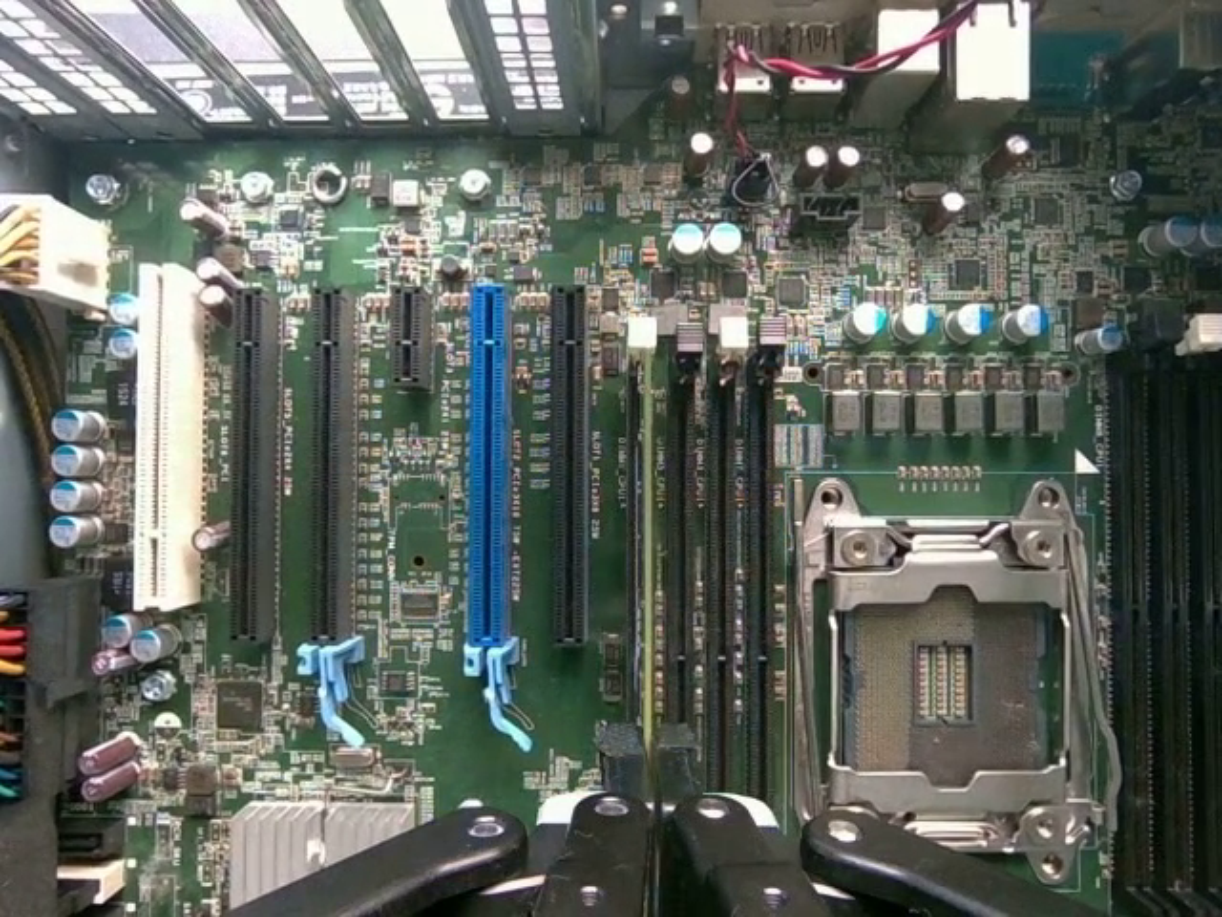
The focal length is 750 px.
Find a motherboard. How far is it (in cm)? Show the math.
Pixel: (527, 447)
Edge pixels: (90, 513), (1108, 506)
Size in pixels = √((1108 − 90)² + (513 − 506)²) = 1018 px
True size ≈ 26.9 cm
Depth = focal length × true size ÷ size in pixels = 750 × 26.9 ÷ 1018 = 19.8 cm
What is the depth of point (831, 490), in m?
0.20
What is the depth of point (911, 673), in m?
0.19
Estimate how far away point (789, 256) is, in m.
0.20
